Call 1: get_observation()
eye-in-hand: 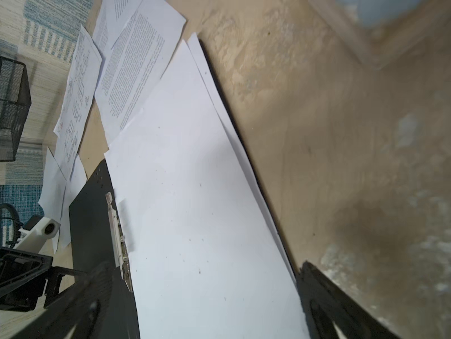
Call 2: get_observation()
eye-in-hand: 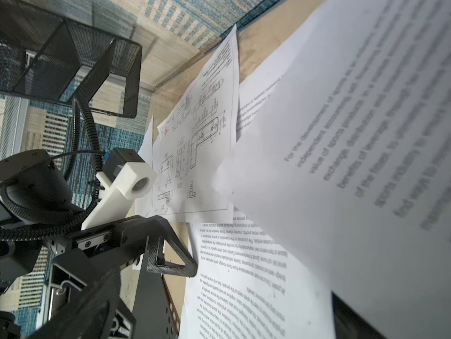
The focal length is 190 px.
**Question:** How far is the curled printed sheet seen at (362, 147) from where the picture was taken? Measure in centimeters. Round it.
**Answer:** Approximately 11 cm.

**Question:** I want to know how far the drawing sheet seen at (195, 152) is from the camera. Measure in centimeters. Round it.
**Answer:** Approximately 27 cm.

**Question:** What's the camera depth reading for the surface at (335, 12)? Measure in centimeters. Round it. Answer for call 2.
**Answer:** Approximately 13 cm.

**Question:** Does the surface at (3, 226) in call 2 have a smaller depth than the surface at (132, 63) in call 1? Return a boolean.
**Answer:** True

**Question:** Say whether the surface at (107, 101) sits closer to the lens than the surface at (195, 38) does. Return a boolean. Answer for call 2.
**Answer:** False

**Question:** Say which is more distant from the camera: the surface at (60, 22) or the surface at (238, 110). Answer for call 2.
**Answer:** The surface at (60, 22).

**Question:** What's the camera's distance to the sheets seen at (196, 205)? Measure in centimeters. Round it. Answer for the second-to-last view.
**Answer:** Approximately 19 cm.

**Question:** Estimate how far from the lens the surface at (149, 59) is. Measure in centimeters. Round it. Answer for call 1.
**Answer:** Approximately 25 cm.

